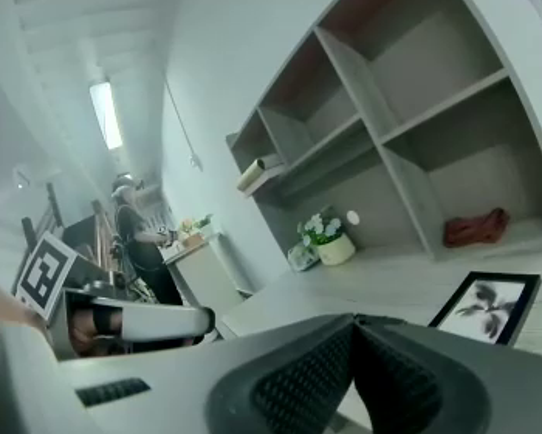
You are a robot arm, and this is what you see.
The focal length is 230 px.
**Question:** I need to know if point column 451, row 261 is closer than 23 cm to the camera.
**Answer:** nope

**Question:** I need to know if point column 454, row 217 is closer than 80 cm to the camera.
**Answer:** yep

**Question:** I need to know if point column 209, row 107 is closer than 300 cm to the camera.
**Answer:** yep

**Question:** I need to know if point column 477, row 251 is closer than 10 cm to the camera.
**Answer:** nope

**Question:** I need to know if point column 392, row 213 is closer than 31 cm to the camera.
**Answer:** nope

**Question:** I need to know if point column 350, row 121 is closer than 30 cm to the camera.
**Answer:** nope

**Question:** Give me the depth of point column 358, row 175. A rough figure will do.
**Answer:** about 63 cm

